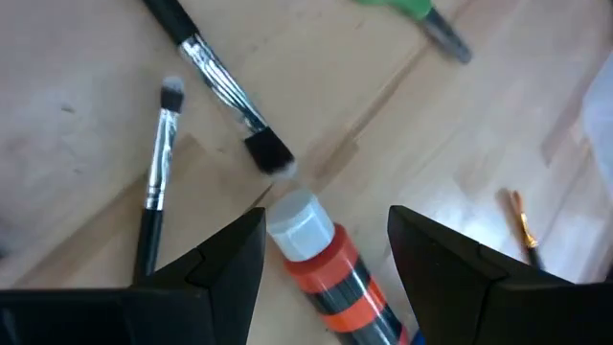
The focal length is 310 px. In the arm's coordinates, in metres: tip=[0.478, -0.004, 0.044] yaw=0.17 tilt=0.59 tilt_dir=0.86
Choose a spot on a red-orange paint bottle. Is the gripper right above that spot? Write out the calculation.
Red-orange paint bottle: at (316, 264)
Where the gripper would land: (304, 214)
Error right in the image ≈ 0.006 m
Error up in the image ≈ -0.021 m
Image right, in the arm's axes = (cos(yaw), sin(yaw)) = (cos(0.17), sin(0.17)) = (0.986, 0.169)
Image up, in the arm's axes = (-sin(yaw), cos(yaw)) = (-0.169, 0.986)
Move = error right × image right + error up × image up = 0.006 × (0.986, 0.169) + (-0.021) × (-0.169, 0.986) = (0.009, -0.020) m
New position = tip + move = (0.478, -0.004) + (0.009, -0.020) = (0.487, -0.024) m
Length of the move = √(0.009² + (-0.020)²) = 0.022 m
Lined up (within 0.02 m)? 0.022 ≥ 0.02, so no
